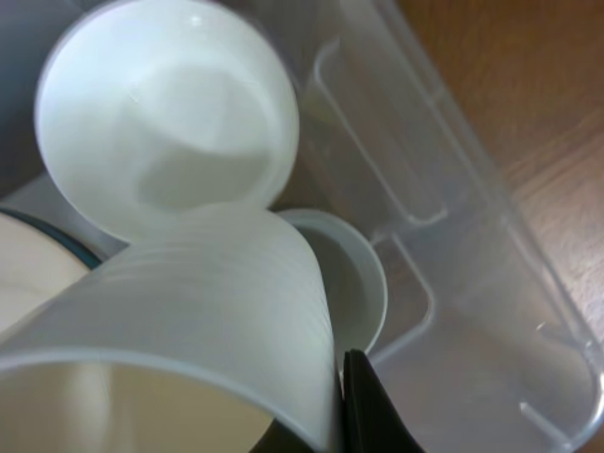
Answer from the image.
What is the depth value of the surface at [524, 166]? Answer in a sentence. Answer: Looking through the camera, the surface at [524, 166] is about 27.6 centimeters away.
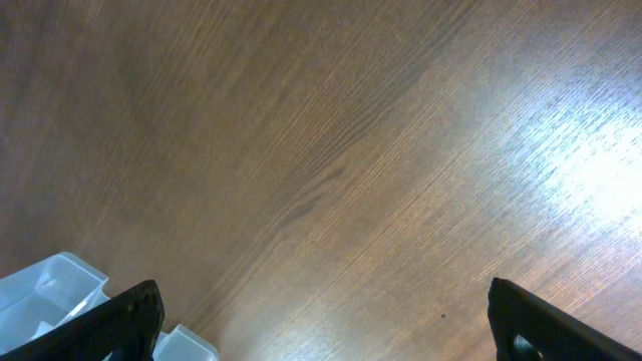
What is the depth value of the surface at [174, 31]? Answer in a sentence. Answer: Looking through the camera, the surface at [174, 31] is about 30.3 centimeters away.
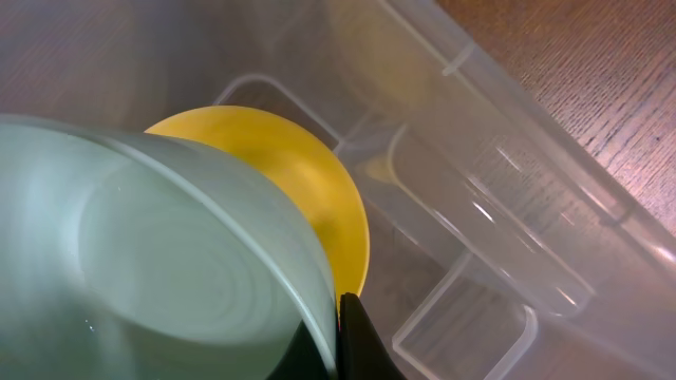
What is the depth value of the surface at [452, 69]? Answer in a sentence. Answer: Looking through the camera, the surface at [452, 69] is about 20.7 centimeters away.
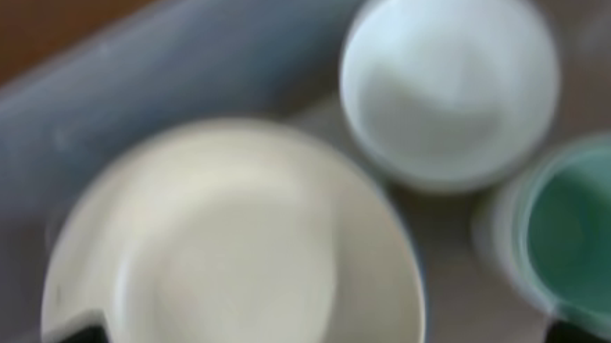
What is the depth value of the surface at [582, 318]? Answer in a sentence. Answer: Looking through the camera, the surface at [582, 318] is about 18.3 centimeters away.
